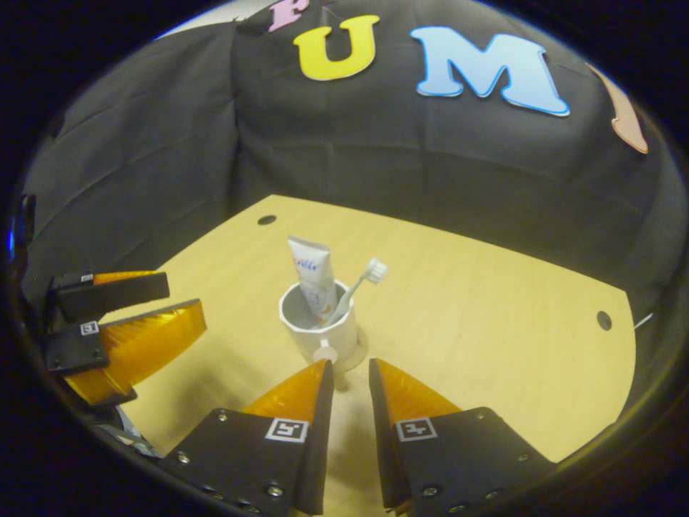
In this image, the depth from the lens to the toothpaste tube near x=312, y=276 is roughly 21.5 cm.
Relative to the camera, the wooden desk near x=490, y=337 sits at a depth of 28.2 cm.
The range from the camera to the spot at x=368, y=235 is 52.3 cm.
